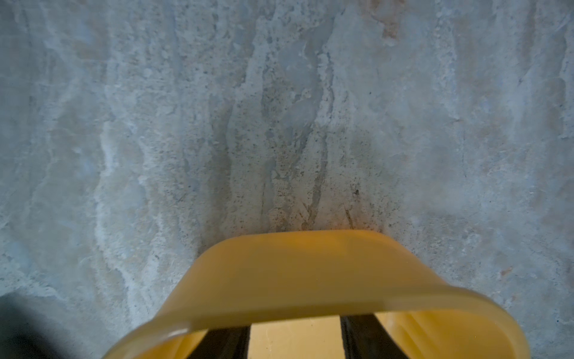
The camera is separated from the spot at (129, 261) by 12.1 cm.
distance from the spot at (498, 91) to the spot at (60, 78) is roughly 22.9 cm
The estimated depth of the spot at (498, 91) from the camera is 11.7 cm.
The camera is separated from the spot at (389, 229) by 13.2 cm.
